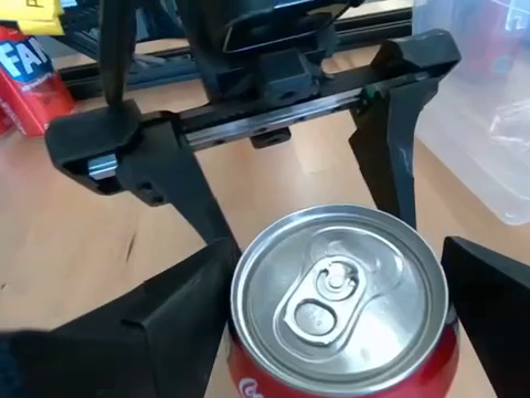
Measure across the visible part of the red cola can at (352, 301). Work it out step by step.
True span ≈ 5.4 cm
Opposite edges: (232, 301), (448, 301)
Span in the image = 448 - 232 = 216 px
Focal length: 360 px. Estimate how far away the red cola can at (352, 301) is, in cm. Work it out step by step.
Distance = focal length × true span / span in the image = 360 × 5.4 / 216 = 9.0 cm
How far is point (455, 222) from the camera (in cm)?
26.0
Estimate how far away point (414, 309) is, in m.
0.089
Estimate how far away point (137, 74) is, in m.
0.469
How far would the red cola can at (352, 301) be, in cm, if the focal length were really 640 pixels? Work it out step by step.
Distance = focal length × true span / span in the image = 640 × 5.4 / 216 = 16.0 cm
